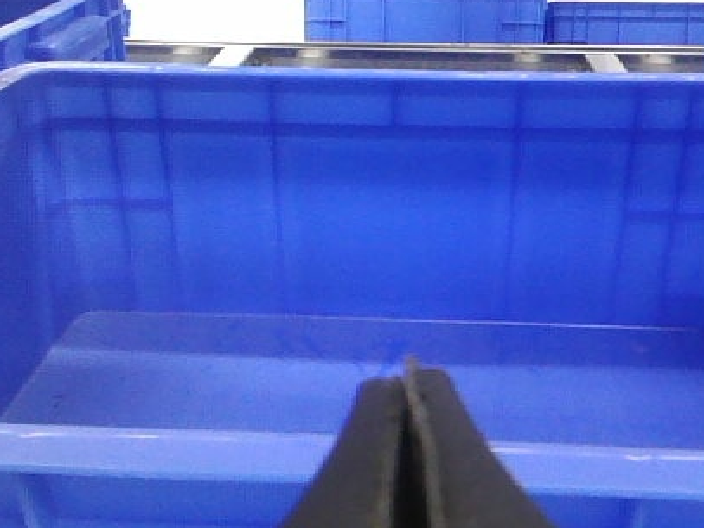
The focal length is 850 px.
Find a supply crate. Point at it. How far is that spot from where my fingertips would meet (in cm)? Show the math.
Where the fingertips would meet: at (411, 439), depth ≈ 11.7 cm
Supply crate: at (350, 7), depth ≈ 151.5 cm
Forward = object depth − fingertip depth = 151.5 − 11.7 = 139.8 cm
Right of the fingertips ≈ -7.2 cm
Down from the fingertips ≈ -38.3 cm
Distance = √(forward² + right² + down²) = √(139.8² + (-7.2)² + (-38.3)²) = 145.1 cm
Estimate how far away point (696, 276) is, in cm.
50.7
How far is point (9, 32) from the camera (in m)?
0.564
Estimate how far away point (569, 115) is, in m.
0.472
